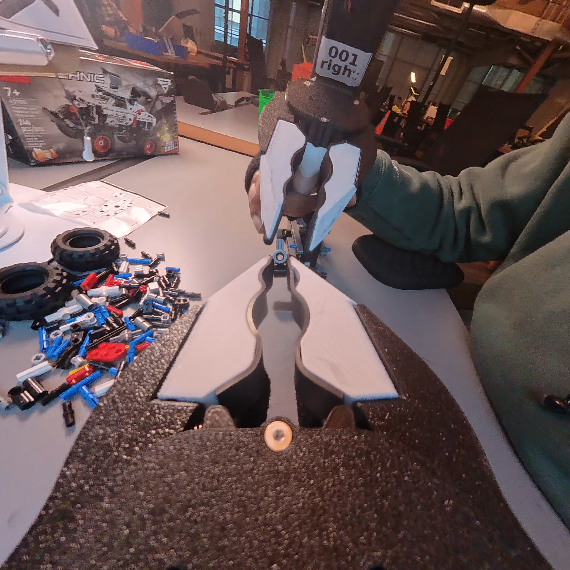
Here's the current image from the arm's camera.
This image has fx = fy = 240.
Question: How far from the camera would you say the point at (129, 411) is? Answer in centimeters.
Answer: 6 centimeters or so.

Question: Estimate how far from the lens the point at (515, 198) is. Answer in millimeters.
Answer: Estimated at 305 millimeters.

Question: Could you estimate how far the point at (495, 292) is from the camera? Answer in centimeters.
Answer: About 28 centimeters from the camera.

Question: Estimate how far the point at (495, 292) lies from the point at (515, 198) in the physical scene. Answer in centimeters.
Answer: They're about 13 centimeters apart.

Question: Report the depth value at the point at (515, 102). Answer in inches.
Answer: Looks like 37 inches.

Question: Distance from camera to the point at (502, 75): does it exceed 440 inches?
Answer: Nope.

